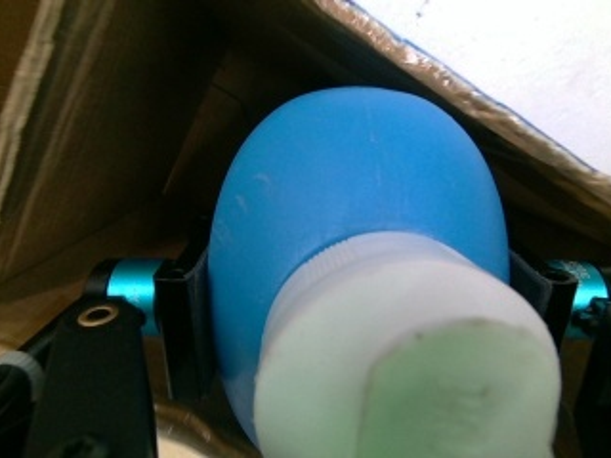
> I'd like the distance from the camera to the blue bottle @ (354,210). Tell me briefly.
Looks like 7.7 centimeters.
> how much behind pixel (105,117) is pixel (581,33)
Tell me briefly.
It's 11.1 centimeters farther away.
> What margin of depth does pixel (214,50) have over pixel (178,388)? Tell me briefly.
11.6 centimeters farther.
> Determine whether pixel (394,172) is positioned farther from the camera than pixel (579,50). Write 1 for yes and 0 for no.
0
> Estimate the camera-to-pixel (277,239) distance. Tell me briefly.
It's about 7.9 centimeters away.
